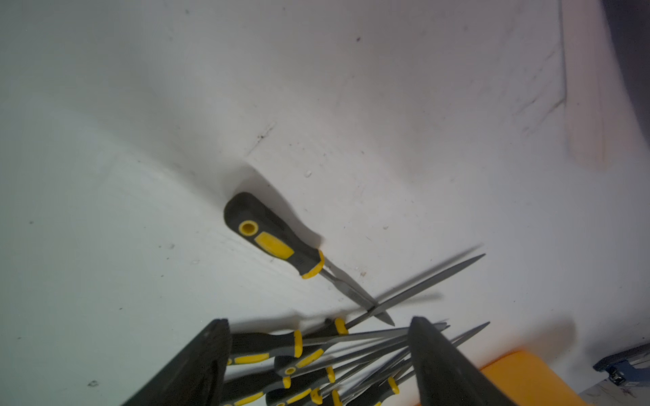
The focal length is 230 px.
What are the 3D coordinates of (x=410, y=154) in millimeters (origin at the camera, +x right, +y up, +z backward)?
(46, 22, -116)

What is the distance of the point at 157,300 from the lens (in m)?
0.13

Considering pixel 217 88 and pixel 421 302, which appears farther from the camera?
pixel 421 302

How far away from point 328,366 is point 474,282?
0.466ft

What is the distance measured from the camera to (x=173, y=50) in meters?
0.08

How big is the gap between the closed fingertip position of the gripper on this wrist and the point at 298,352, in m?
0.08

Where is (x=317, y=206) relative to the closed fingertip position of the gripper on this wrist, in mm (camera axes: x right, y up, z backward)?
(-2, 47, -25)

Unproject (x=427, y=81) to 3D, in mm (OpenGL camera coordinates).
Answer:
(47, 49, -100)

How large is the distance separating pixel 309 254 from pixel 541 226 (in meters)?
0.18

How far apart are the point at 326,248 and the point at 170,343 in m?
0.12

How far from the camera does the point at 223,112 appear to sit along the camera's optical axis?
3.51 inches

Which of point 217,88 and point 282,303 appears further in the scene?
point 282,303

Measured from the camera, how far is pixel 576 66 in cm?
11.0

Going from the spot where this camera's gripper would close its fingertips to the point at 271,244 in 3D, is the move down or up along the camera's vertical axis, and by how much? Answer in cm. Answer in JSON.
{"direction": "up", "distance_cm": 3.1}

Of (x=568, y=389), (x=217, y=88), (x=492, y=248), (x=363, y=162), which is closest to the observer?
(x=217, y=88)

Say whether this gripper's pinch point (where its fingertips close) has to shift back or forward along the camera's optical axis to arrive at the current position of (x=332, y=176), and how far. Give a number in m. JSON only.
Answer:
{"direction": "forward", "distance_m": 0.018}

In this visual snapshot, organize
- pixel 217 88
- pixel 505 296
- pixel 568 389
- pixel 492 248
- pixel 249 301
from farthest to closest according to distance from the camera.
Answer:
pixel 568 389
pixel 505 296
pixel 492 248
pixel 249 301
pixel 217 88

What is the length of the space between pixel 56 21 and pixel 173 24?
32mm

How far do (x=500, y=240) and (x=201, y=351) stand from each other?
0.20 m

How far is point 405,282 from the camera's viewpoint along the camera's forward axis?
0.560ft

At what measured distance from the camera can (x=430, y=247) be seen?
0.513ft

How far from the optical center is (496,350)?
11.14 inches

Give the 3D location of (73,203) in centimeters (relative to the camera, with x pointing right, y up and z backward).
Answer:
(-10.2, -0.2, -9.4)

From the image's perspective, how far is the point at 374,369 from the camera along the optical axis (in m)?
0.23

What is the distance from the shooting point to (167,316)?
13.6 cm

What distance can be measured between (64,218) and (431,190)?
0.18 metres
